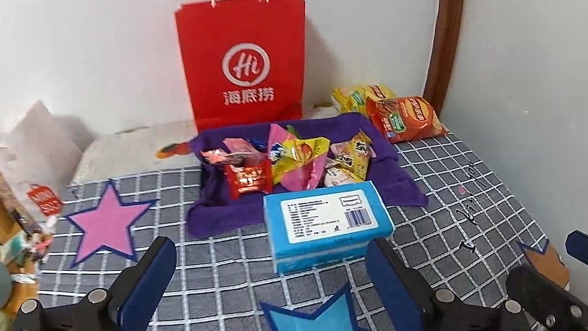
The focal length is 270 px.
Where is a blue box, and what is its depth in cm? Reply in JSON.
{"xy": [322, 226], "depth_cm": 31.5}
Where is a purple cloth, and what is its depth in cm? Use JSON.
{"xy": [213, 214], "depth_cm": 36.5}
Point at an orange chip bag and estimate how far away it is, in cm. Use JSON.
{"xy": [405, 119], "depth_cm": 52.2}
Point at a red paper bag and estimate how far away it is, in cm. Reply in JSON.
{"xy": [242, 49], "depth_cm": 44.1}
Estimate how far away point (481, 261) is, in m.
0.301
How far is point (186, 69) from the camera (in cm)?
44.5
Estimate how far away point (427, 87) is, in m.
0.730
